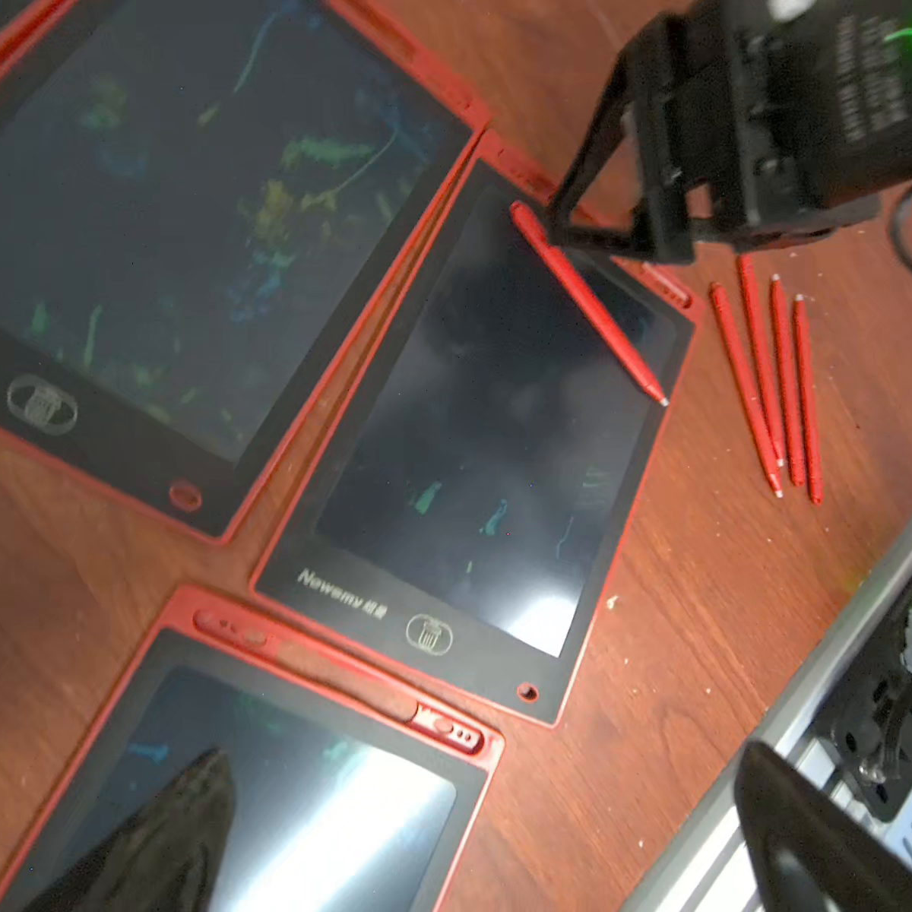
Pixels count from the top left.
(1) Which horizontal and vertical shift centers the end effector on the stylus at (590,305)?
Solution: Right by 48 mm, up by 42 mm
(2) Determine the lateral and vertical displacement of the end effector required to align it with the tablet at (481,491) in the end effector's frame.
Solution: Left by 4 mm, down by 22 mm
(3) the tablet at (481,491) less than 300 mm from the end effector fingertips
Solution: Yes
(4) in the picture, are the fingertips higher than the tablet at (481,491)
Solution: No
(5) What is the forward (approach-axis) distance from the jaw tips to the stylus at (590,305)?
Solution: 193 mm
